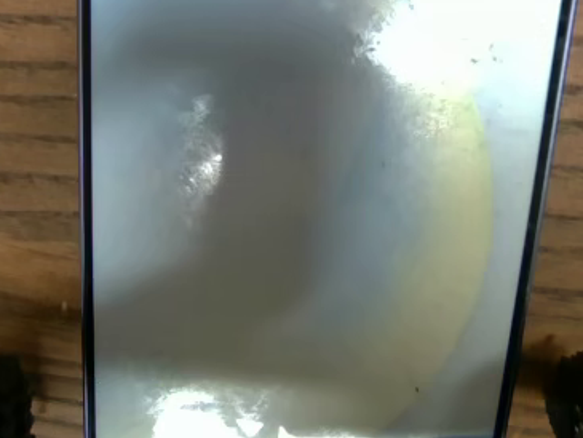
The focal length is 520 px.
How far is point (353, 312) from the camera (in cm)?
9.7
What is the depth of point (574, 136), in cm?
9.0
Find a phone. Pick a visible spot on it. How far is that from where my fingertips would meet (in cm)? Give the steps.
Where the fingertips would meet: at (275, 386), depth ≈ 9.5 cm
Phone: at (323, 50), depth ≈ 8.8 cm
Ahead = object depth − fingertip depth = 8.8 − 9.5 = -0.7 cm
Right of the fingertips ≈ 0.8 cm
Down from the fingertips ≈ -5.9 cm
Total distance = √(ahead² + right² + down²) = √((-0.7)² + 0.8² + (-5.9)²) = 6.0 cm
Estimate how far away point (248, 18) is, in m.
0.09
